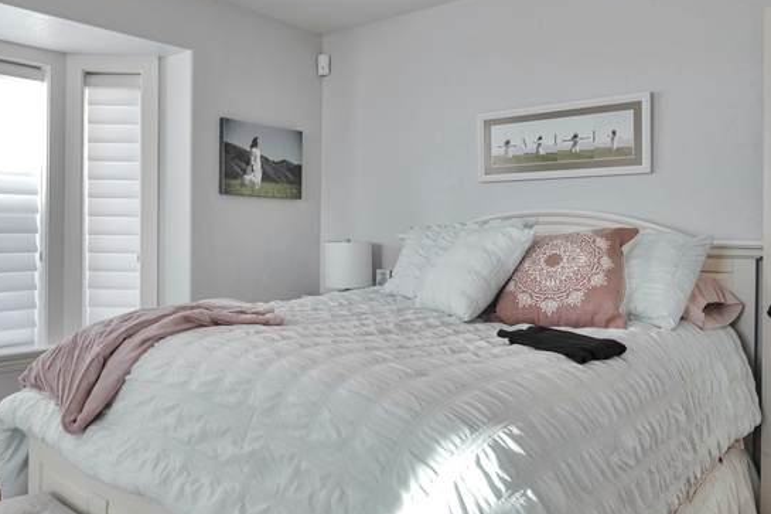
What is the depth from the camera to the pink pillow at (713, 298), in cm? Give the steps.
Edges: (690, 292), (739, 316)
Real span across the line of sight ~ 21.6 cm
Apparent span = sqrt((739 - 690)**2 + (316 - 292)**2) = 55 px
Focal length ~ 640 px
Depth = focal length * real span / apparent span = 640 * 21.6 / 55 = 251.3 cm
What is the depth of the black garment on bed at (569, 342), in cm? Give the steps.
Edges: (497, 331), (622, 354)
Real span across the line of sight ~ 36.4 cm
Apparent span = sqrt((622 - 497)**2 + (354 - 331)**2) = 127 px
Depth = focal length * real span / apparent span = 640 * 36.4 / 127 = 183.4 cm
